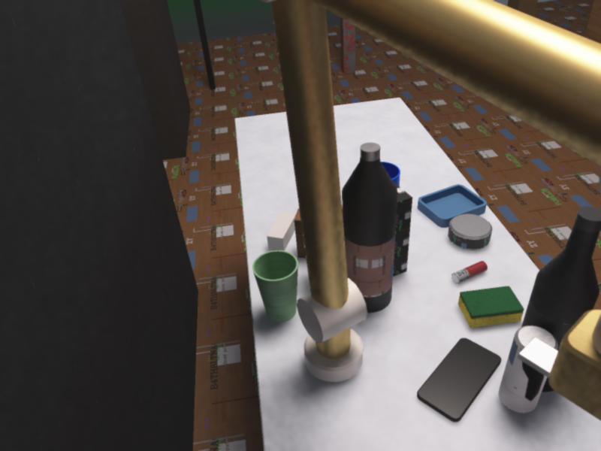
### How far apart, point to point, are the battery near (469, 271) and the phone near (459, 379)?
Straight line: 23.8 cm.

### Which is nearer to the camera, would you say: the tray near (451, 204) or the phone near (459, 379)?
The phone is closest.

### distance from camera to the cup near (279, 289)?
82.0 cm or so.

